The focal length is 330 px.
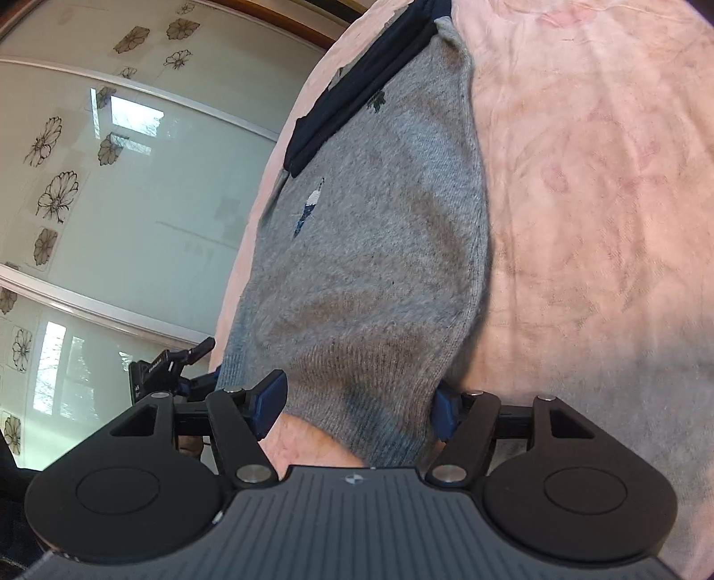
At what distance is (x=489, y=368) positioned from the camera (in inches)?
4.62

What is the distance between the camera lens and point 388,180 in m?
0.231

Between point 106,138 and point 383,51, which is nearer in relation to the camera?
point 383,51

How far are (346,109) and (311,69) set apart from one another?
1253 millimetres

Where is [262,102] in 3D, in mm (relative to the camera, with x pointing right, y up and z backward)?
(-360, 765, -1099)

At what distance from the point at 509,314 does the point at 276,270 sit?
0.994 ft

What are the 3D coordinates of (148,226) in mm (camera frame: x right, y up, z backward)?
(-593, 208, -809)

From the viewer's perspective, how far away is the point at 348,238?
239 millimetres

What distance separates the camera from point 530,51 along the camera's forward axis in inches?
5.29

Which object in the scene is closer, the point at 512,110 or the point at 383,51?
the point at 512,110

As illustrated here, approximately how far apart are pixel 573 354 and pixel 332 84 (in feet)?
1.916

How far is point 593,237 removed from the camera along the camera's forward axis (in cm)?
9.0

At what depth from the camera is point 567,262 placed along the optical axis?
0.098m

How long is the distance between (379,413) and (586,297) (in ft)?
0.322

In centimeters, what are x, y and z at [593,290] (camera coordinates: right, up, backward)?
(7.7, 0.3, -8.7)

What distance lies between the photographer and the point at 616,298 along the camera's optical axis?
0.079m

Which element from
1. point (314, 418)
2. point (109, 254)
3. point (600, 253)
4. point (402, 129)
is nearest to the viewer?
point (600, 253)

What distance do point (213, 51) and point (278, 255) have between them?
126.8 cm

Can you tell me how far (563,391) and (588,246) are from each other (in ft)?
0.162

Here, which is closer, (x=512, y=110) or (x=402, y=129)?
(x=512, y=110)

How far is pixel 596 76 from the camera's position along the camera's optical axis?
9.1cm

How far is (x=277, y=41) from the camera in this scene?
1207mm

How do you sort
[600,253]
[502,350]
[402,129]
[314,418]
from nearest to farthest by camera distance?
[600,253] < [502,350] < [314,418] < [402,129]
